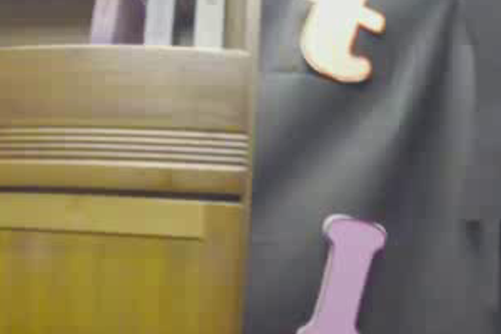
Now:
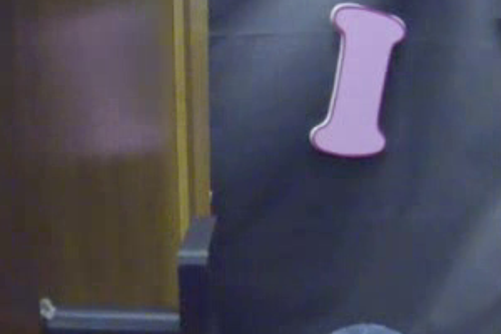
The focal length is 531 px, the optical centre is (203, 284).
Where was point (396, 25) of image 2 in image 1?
[379, 234]
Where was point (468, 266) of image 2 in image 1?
out of view
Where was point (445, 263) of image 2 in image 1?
out of view
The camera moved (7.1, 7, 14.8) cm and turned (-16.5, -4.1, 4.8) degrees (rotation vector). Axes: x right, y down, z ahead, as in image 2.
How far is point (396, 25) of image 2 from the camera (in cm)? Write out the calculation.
Same point in image 1: (379, 234)
Lens distortion: too large to triangulate
Estimated depth ≈ 79.2 cm
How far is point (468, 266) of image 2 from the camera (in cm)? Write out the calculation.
Same point in image 1: out of view, so can't triangulate
Estimated depth ≈ 92.8 cm
